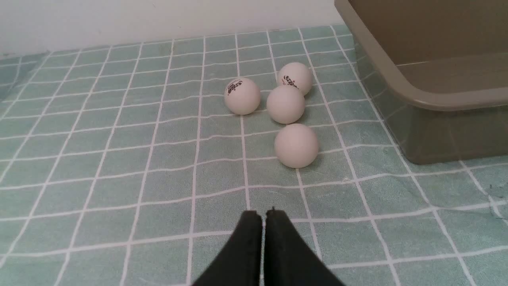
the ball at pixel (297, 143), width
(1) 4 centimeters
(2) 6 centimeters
1

